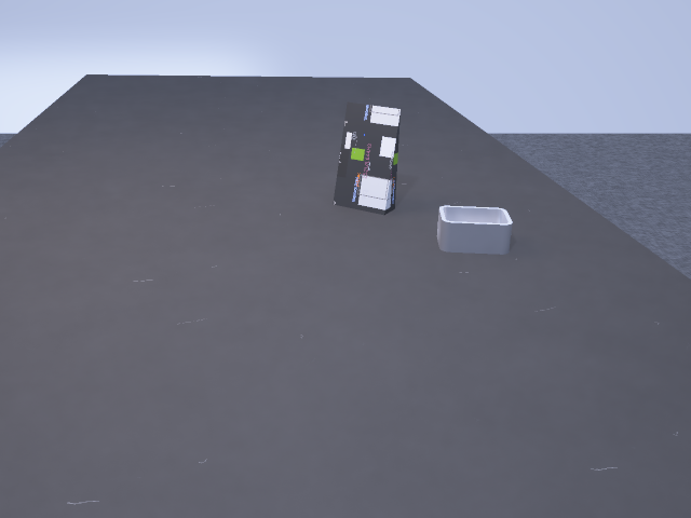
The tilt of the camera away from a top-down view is 68 deg.
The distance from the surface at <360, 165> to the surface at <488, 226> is 0.193 metres.
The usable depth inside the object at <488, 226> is 0.028 metres.
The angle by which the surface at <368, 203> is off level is 77 deg.
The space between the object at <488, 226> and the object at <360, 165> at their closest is 0.082 metres.
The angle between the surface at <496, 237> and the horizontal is 90 deg.
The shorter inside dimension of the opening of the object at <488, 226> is 0.047 metres.
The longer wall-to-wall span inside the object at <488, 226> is 0.063 metres.
